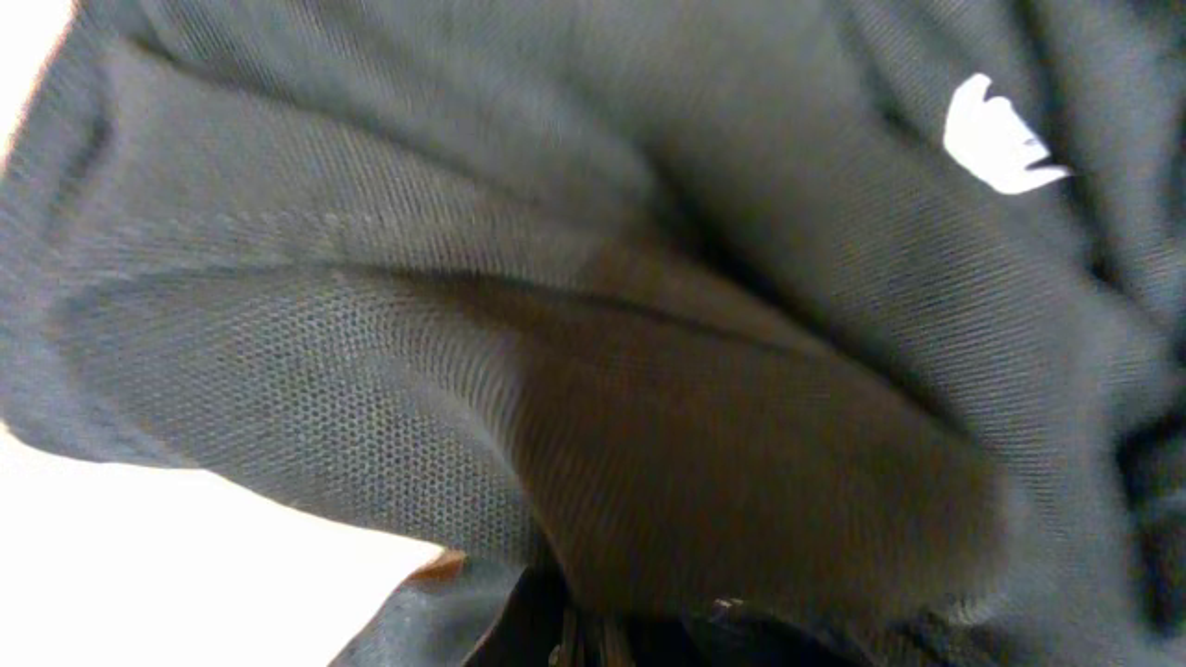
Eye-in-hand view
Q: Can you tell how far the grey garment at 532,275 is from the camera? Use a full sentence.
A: The estimated depth of the grey garment at 532,275 from the camera is 90 mm.
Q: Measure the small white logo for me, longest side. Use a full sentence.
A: In the real world, the longest dimension of the small white logo is about 19 mm.
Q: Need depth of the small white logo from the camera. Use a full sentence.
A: The small white logo appears at a camera distance of 94 mm.
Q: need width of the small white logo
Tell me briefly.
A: Edge to edge, the small white logo spans 11 mm.
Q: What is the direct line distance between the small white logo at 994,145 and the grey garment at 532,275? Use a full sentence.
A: The small white logo at 994,145 and the grey garment at 532,275 are 76 mm apart.
